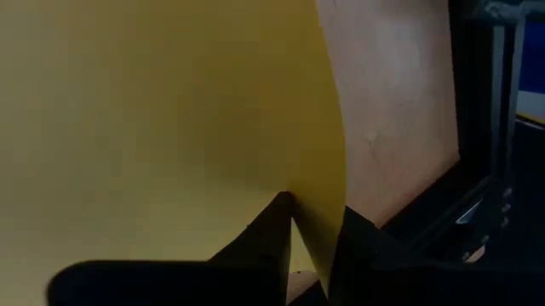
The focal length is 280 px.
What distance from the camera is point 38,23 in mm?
66

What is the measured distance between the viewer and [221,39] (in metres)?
0.086

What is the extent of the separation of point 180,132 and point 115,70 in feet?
0.085

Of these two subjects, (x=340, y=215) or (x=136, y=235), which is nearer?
(x=340, y=215)

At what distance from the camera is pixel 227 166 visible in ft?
0.346

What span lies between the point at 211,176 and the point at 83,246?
1.95 inches

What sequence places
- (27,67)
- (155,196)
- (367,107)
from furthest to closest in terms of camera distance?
(367,107) → (155,196) → (27,67)

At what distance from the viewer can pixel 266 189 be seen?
117 millimetres

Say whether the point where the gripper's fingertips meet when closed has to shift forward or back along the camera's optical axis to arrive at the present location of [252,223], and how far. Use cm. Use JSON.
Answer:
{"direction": "back", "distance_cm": 3.5}

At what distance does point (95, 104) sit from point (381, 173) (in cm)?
13.7

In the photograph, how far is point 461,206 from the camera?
0.185 metres

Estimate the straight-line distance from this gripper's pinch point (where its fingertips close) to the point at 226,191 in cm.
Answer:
3.0

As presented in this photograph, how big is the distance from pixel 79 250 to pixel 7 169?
3.5 cm

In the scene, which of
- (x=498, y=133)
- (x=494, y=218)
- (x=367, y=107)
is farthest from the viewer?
(x=494, y=218)

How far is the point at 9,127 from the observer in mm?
73

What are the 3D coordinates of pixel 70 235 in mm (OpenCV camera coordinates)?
(-67, 27, 90)

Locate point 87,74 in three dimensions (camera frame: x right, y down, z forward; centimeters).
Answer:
(-5.0, -2.1, 7.3)

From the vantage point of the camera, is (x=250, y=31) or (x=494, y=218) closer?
(x=250, y=31)

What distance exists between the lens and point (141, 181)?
93mm

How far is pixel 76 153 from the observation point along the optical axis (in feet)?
0.263

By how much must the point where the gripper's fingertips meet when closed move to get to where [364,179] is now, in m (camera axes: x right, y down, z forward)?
(0.039, -0.005, 0.041)

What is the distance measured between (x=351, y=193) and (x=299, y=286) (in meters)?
0.069

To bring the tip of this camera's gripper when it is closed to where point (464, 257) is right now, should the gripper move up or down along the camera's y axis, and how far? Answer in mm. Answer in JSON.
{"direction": "down", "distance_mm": 63}

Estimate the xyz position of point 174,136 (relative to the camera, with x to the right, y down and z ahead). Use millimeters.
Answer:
(-33, -6, 92)

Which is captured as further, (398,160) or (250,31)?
(398,160)

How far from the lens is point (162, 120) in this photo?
8.8 centimetres
